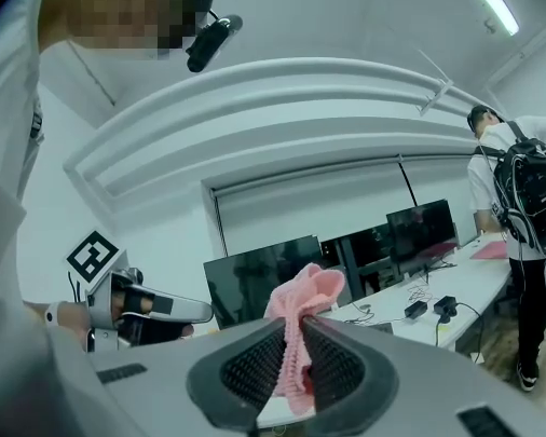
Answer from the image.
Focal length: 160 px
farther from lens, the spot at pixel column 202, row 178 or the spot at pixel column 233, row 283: the spot at pixel column 202, row 178
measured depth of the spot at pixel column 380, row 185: 52 inches
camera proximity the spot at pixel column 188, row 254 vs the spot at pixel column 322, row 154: the spot at pixel column 188, row 254
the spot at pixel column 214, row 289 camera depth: 31 inches
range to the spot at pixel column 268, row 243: 48 inches
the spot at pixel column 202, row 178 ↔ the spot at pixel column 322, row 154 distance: 35 inches
